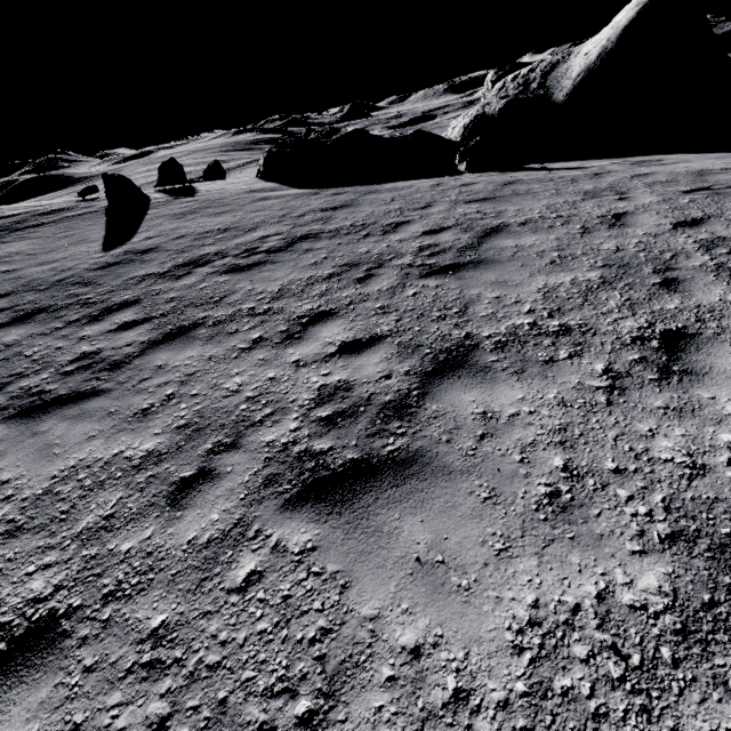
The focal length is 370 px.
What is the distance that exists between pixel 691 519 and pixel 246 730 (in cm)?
282

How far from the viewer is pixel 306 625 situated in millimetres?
2164

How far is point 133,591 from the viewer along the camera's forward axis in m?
2.50

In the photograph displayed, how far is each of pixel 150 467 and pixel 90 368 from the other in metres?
2.66

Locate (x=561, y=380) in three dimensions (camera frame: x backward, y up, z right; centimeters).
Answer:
(-346, -15, 186)

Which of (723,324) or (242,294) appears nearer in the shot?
(723,324)

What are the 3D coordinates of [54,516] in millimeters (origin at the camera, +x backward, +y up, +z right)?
(-3125, -1294, -2661)

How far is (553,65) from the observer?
17.8 m

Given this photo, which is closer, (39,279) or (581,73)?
(39,279)

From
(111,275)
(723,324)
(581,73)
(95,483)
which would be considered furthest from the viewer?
(581,73)

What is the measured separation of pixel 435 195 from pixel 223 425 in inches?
342

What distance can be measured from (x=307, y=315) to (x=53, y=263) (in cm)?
910

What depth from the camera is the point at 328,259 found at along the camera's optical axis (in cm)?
707

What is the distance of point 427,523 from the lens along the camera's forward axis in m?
2.54

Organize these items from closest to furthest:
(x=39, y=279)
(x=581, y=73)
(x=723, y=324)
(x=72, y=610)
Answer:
(x=72, y=610) < (x=723, y=324) < (x=39, y=279) < (x=581, y=73)

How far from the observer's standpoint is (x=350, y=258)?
6.93 m

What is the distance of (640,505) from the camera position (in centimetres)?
241

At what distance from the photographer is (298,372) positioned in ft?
13.9

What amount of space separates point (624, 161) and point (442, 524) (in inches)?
577

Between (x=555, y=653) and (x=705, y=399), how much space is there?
2.47m

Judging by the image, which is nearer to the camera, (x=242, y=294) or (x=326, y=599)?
(x=326, y=599)

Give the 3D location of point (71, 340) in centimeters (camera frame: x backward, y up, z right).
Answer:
(-592, 40, -477)

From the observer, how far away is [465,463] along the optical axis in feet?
9.48
